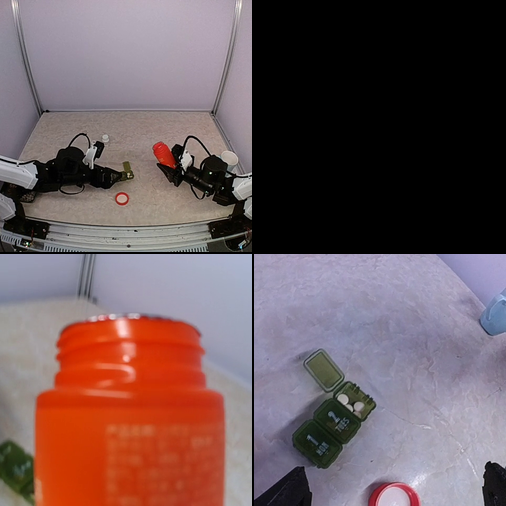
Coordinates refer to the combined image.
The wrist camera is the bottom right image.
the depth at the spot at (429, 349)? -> 33 centimeters
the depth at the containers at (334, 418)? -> 19 centimeters
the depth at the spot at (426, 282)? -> 44 centimeters
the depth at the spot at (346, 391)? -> 21 centimeters
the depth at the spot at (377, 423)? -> 23 centimeters
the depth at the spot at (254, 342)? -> 21 centimeters
